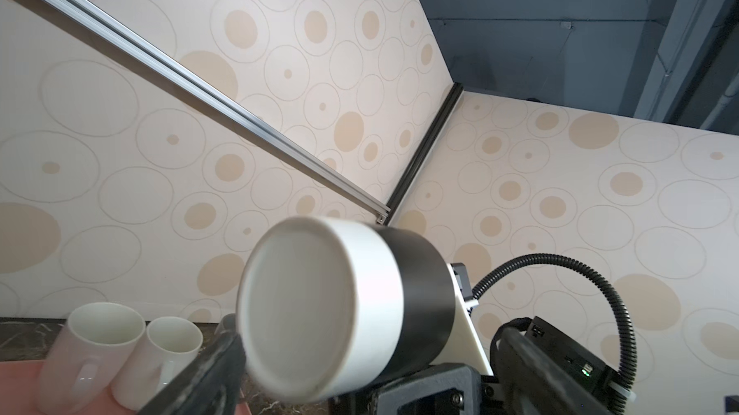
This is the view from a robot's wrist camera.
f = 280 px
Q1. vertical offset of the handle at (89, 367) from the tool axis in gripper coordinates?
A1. It's 22.1 centimeters down.

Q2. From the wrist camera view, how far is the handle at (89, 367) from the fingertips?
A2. 40.6 centimeters away.

